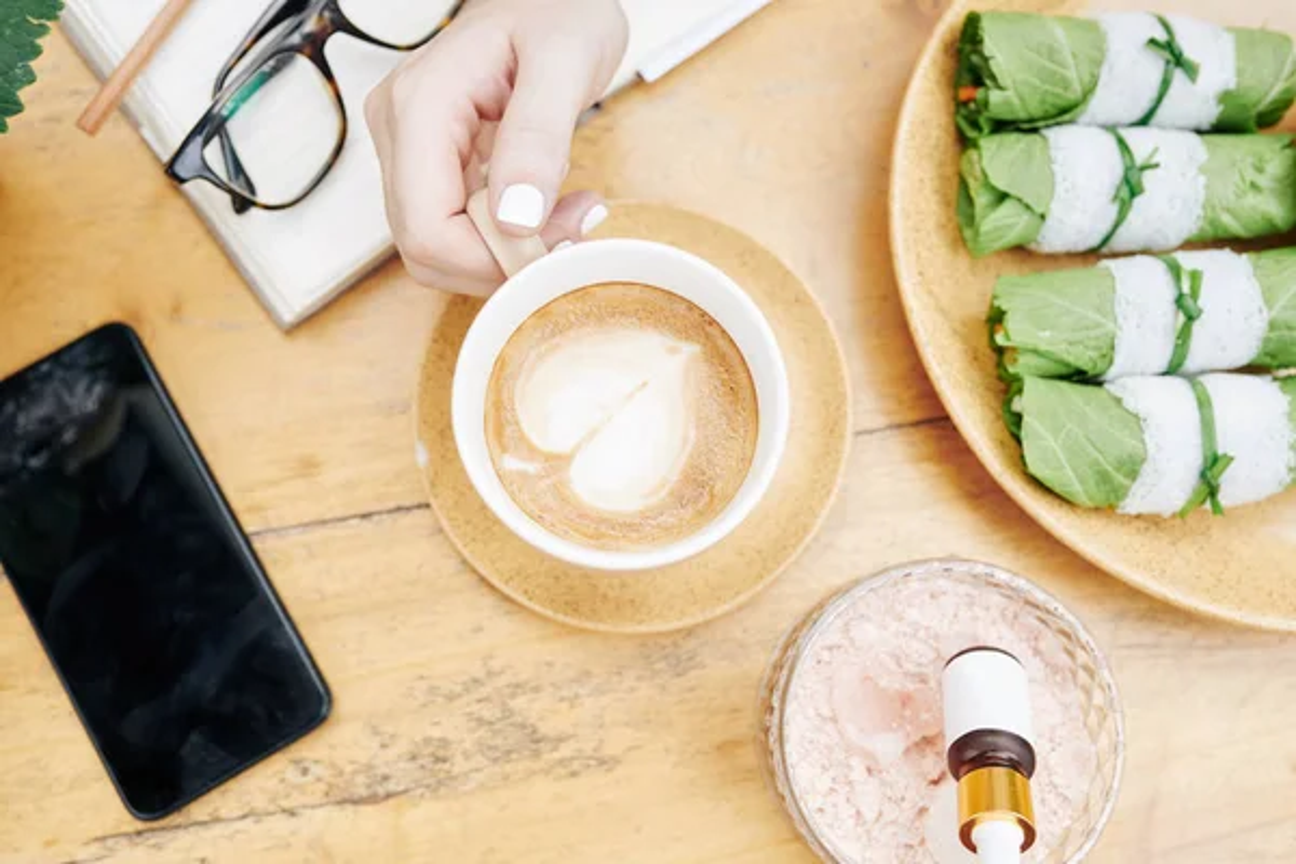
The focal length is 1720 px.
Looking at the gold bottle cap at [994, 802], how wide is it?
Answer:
2.1 cm
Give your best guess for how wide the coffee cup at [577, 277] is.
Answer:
I'd say 9.8 cm.
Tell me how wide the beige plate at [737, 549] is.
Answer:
Maybe 13.6 cm.
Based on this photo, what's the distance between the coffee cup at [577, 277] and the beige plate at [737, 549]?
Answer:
I'd say 10.4 cm.
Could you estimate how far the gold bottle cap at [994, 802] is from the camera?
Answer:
48.7 cm from the camera.
